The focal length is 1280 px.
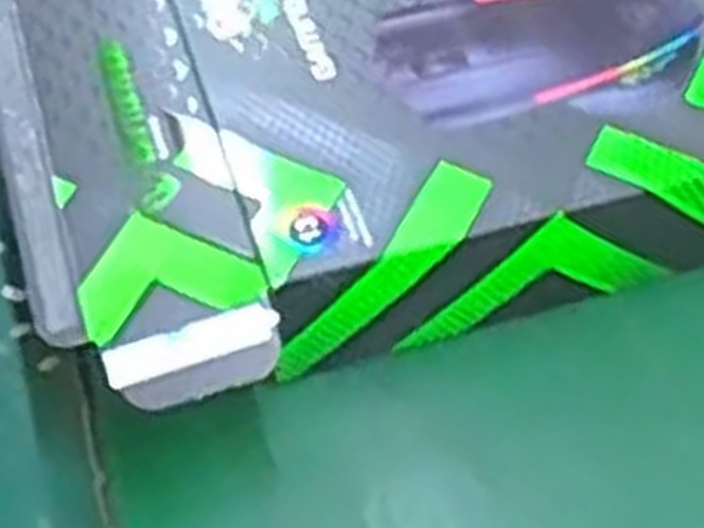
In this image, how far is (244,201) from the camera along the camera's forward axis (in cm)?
38.3

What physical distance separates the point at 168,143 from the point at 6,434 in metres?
0.102

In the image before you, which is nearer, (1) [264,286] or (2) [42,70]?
(1) [264,286]

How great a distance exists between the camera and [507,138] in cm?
39.6

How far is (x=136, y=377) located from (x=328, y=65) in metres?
0.122

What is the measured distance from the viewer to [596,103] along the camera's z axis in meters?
0.404

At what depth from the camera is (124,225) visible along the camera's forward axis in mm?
379

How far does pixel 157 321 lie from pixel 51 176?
2.52 inches

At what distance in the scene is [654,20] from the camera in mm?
422

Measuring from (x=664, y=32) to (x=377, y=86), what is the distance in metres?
0.098

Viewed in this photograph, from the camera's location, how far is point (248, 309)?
1.187 feet

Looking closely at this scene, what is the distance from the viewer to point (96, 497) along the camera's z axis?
0.386 m

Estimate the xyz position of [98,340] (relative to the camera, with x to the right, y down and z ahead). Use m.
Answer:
(-0.071, 0.021, 0.360)

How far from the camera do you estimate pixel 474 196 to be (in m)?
0.380

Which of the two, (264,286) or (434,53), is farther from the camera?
(434,53)

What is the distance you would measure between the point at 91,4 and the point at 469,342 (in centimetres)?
17.0

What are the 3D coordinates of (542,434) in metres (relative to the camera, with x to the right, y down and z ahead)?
(0.059, 0.053, 0.403)

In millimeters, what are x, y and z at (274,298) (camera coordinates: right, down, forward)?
(-22, 10, 366)

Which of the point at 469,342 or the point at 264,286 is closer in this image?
the point at 264,286

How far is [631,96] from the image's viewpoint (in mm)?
405

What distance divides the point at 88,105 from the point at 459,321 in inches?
5.39
